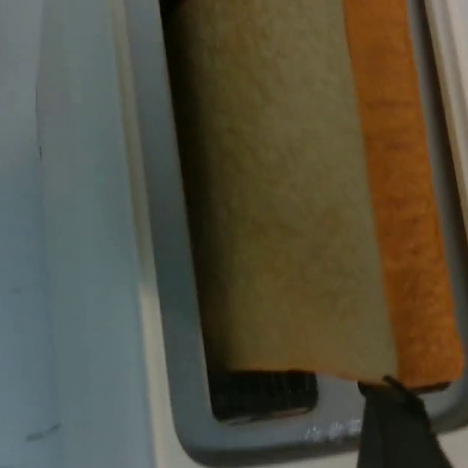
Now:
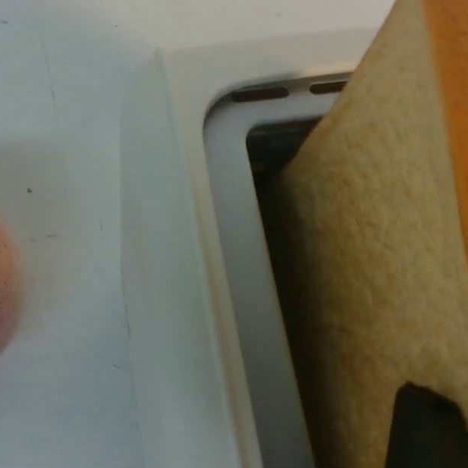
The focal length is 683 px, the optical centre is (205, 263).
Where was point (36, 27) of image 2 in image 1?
out of view
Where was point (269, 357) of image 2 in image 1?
[161, 137]
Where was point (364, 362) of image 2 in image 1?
[229, 143]
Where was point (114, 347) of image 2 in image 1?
[24, 176]
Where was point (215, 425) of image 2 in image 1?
[116, 181]
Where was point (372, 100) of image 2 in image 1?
out of view
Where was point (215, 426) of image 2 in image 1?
[116, 182]
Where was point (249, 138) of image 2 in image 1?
out of view
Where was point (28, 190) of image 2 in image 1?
out of view
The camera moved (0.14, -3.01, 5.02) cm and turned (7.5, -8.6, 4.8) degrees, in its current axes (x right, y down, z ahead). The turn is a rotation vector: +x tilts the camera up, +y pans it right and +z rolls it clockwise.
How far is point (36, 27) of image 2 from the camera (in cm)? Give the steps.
Match in image 1: out of view, so can't triangulate
Estimated depth ≈ 35.3 cm
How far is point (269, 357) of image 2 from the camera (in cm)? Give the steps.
Match in image 1: (161, 137)
Lens distortion: small
With the camera's turn undone = (161, 137) rotated by (-7.5, 8.6, -4.8) degrees = (257, 228)
Parallax in y = 228 - 357 = -129 px
Pixels from centre = 228 - 263 = -35 px
Depth = (focal length * move down - pixels from centre * move ahead) / parallax = (683 * (-3.01) - (-35) * 5.02) / (-129) = (-2055.83 - (-175.7)) / (-129) = -1880.13 / (-129) = 14.6 cm
